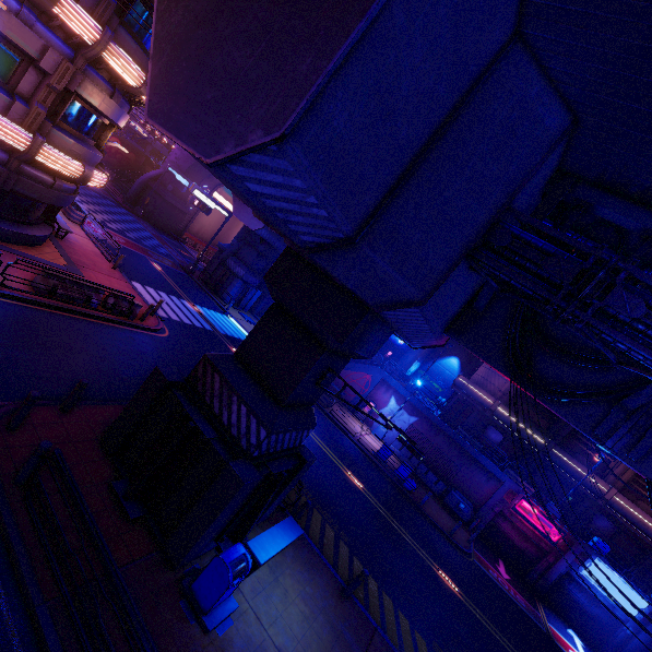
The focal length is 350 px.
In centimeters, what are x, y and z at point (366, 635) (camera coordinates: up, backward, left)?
(-898, -1011, -115)

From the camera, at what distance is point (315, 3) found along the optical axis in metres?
4.26

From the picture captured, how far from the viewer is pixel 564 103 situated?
22.6 ft

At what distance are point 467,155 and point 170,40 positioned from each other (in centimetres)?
535

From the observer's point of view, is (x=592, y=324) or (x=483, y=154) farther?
(x=483, y=154)

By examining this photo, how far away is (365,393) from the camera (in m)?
31.6

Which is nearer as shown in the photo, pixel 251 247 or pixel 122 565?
pixel 122 565

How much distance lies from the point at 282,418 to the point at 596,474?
1292 inches

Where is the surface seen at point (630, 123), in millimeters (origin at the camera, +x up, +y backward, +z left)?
(3573, -6374, -5380)

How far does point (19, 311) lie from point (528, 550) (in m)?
33.5

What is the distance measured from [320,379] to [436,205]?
16.8 feet

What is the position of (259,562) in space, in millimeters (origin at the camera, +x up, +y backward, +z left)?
(-5949, -8671, 1687)

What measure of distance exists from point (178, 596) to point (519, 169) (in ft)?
37.1

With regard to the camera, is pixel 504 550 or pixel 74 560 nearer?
pixel 74 560

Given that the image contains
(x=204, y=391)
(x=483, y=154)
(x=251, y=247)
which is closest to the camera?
(x=483, y=154)

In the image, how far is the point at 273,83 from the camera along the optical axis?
4.24 metres

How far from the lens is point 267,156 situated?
4428 mm

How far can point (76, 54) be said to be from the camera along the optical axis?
1300 centimetres

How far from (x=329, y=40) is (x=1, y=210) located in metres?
17.6

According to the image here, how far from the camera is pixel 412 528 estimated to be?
763 inches

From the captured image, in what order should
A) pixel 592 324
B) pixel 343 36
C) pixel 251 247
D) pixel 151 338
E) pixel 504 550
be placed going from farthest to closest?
1. pixel 251 247
2. pixel 504 550
3. pixel 151 338
4. pixel 592 324
5. pixel 343 36

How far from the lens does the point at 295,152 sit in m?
4.40

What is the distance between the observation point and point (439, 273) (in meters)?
7.27
